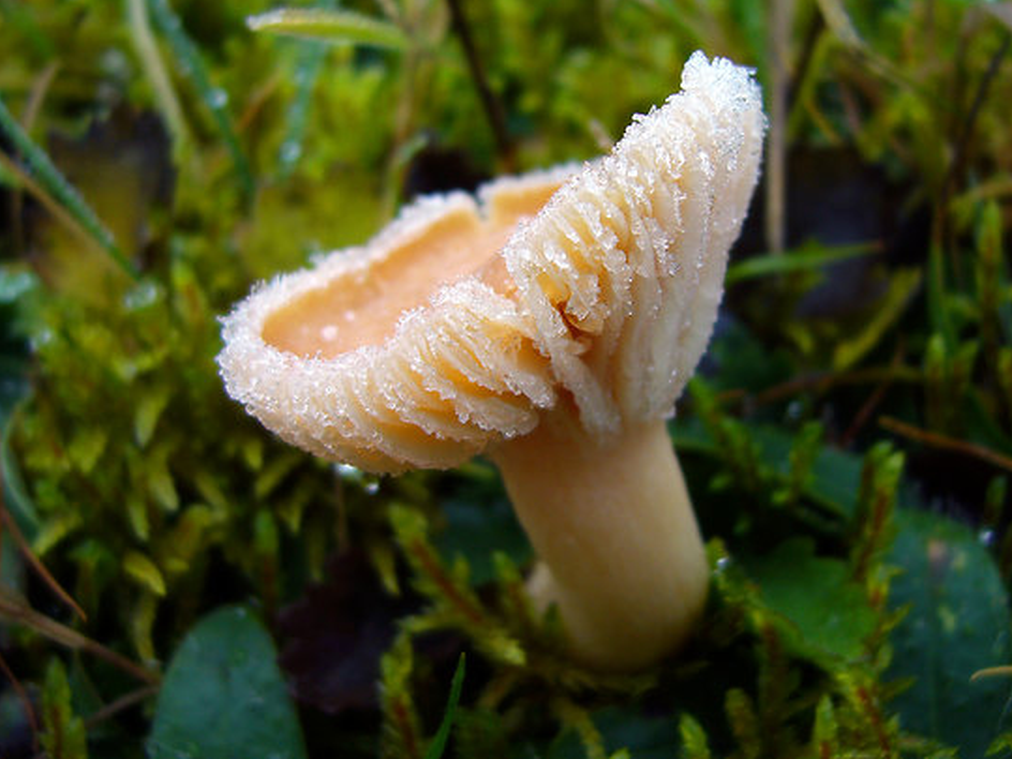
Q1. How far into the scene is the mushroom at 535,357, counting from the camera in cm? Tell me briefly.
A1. 9.1 cm.

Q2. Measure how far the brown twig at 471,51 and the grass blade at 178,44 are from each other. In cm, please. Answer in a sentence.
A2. They're about 2.9 cm apart.

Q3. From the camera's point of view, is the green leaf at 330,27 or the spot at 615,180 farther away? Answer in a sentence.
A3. The green leaf at 330,27 sits farther back.

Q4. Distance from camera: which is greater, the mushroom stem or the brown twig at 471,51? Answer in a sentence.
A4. The brown twig sits farther back.

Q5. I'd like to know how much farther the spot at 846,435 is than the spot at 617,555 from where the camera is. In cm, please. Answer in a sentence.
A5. That's about 2.0 cm.

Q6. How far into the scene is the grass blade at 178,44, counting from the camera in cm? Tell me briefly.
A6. About 12.8 cm.

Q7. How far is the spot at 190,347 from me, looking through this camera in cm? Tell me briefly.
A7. Looks like 12.5 cm.

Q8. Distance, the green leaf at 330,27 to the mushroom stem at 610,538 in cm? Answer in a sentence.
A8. My estimate is 5.2 cm.

